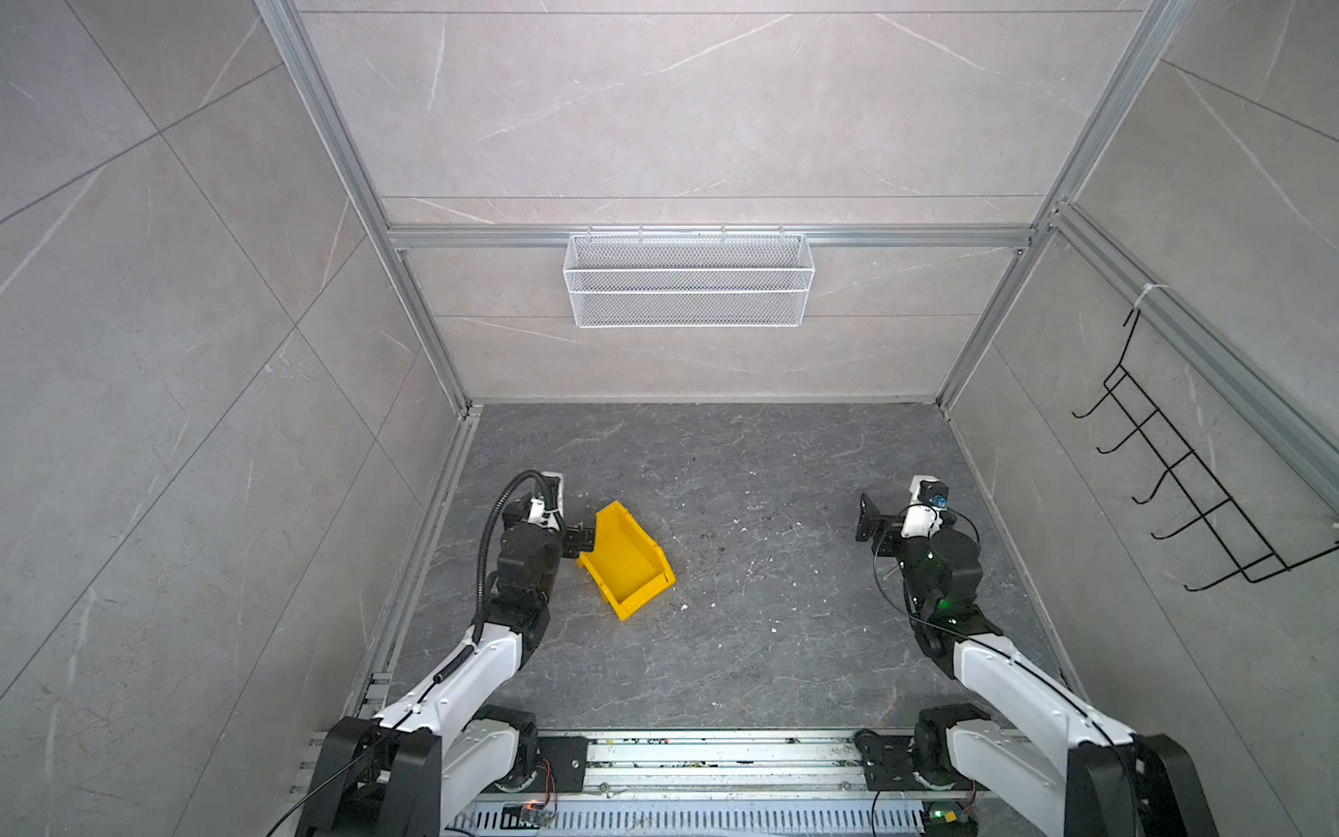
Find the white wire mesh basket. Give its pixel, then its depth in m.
(605, 287), 0.904 m
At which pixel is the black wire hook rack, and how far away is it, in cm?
(1252, 559), 59.9 cm
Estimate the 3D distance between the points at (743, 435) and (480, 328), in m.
0.629
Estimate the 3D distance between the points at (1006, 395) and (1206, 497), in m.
0.436
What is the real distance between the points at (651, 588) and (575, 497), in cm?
27.5
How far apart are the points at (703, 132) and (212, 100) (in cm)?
63.8
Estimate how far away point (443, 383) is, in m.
1.185
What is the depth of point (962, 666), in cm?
59.8
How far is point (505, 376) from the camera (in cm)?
121.8
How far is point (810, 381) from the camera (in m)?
1.222
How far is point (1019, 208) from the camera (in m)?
0.920
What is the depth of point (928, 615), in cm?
66.6
